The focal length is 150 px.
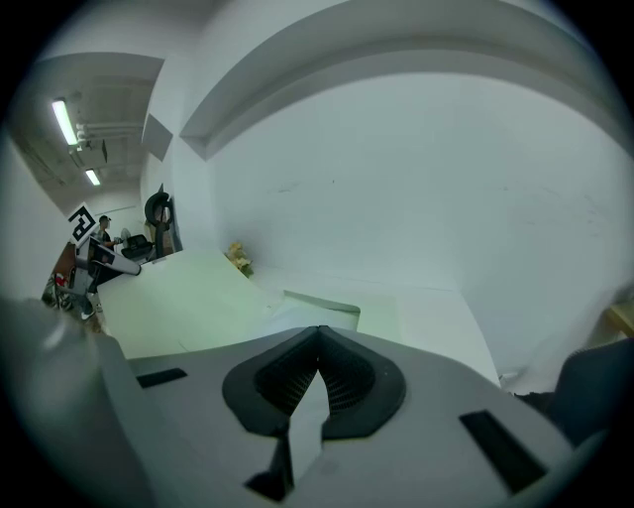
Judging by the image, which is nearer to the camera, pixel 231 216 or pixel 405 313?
pixel 405 313

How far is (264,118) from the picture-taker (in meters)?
0.413

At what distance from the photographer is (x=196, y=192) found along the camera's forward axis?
64.2 centimetres

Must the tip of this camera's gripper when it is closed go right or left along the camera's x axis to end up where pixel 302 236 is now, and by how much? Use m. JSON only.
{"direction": "left", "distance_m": 0.044}

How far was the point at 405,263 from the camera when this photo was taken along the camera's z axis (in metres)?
0.348

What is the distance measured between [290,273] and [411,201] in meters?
0.423

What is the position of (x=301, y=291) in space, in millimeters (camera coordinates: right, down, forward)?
(-47, 101, 405)

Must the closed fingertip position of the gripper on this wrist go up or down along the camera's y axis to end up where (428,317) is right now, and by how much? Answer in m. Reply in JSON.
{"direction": "down", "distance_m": 0.071}

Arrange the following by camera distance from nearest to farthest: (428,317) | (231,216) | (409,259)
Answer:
(428,317), (409,259), (231,216)

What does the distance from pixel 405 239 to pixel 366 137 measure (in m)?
0.270

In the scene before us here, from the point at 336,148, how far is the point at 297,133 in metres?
0.144

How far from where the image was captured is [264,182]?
1.604 feet

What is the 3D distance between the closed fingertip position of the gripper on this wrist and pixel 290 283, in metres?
0.357

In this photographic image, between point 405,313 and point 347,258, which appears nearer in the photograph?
point 405,313

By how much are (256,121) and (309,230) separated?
0.476m

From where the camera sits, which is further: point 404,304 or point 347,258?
point 347,258

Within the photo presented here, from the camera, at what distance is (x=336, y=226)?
0.411 m

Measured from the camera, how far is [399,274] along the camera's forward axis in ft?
1.188

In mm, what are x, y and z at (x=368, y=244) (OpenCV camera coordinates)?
(130, -27, 383)

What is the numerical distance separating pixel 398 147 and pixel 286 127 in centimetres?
34.4

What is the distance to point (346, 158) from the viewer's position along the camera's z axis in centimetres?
34.3

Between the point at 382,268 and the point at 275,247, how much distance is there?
37.5 cm

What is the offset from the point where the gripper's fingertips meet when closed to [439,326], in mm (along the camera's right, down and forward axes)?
(231, 81, 111)

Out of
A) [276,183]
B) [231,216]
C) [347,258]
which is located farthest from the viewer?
[231,216]

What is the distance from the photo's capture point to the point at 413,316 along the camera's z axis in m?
0.262

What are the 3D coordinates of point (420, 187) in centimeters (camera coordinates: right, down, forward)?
(23.1, -15.3, 28.4)

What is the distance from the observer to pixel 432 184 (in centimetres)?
26.9
